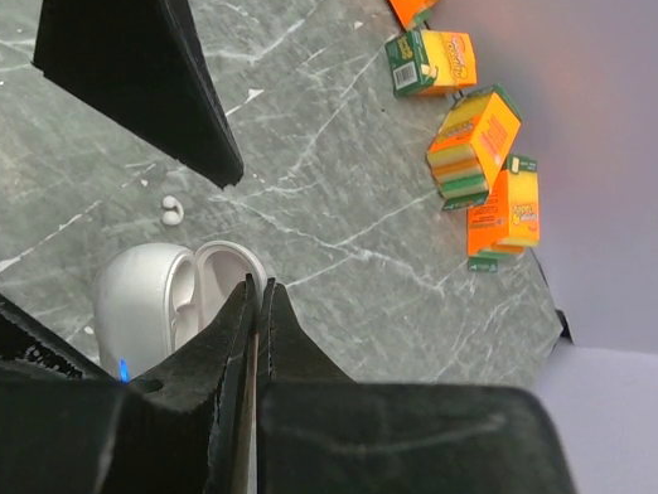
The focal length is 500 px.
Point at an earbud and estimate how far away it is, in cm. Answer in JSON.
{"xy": [173, 216], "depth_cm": 47.4}
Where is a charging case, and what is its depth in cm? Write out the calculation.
Position in the image: (159, 294)
Opposite edges: (96, 336), (238, 245)
Size in the image = sqrt((238 - 96)**2 + (336 - 245)**2) = 169 px
Actual size ~ 4.6 cm
Distance = focal length * actual size / size in the image = 500 * 4.6 / 169 = 13.6 cm
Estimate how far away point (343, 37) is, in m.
0.62
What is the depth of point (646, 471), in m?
0.62
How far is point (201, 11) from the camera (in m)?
0.52
